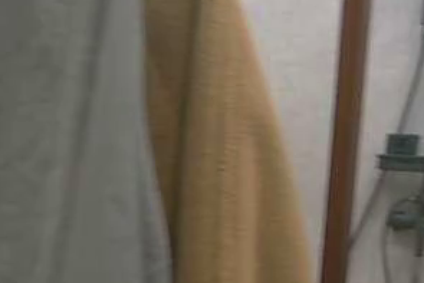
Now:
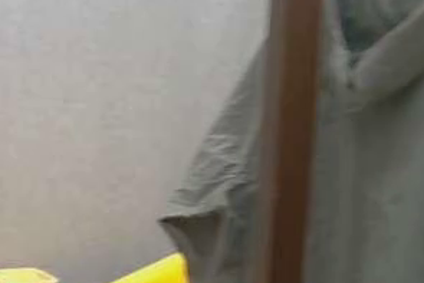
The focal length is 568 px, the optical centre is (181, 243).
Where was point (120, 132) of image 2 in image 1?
out of view
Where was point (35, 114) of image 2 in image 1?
out of view
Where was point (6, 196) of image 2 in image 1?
out of view
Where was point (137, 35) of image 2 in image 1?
out of view
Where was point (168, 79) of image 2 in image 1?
out of view
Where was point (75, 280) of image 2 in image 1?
out of view
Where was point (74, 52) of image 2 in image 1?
out of view
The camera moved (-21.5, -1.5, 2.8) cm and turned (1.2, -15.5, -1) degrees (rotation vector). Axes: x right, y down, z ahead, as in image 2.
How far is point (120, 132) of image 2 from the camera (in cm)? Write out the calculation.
In image 1: out of view, so can't triangulate
Depth ≈ 227.0 cm
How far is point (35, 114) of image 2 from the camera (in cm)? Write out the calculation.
In image 1: out of view, so can't triangulate
Depth ≈ 205.2 cm
